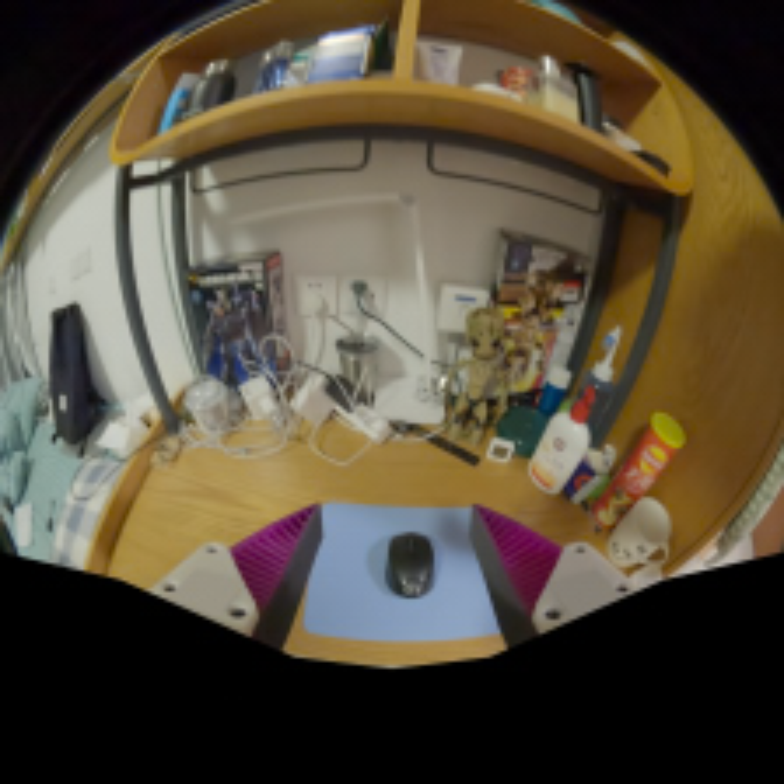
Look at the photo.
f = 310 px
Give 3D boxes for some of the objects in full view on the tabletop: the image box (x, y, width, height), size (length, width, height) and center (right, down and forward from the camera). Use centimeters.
white power strip: [336, 406, 56, 38], [10.3, 4.2, 4.1], [-4.8, 6.1, 56.5] cm

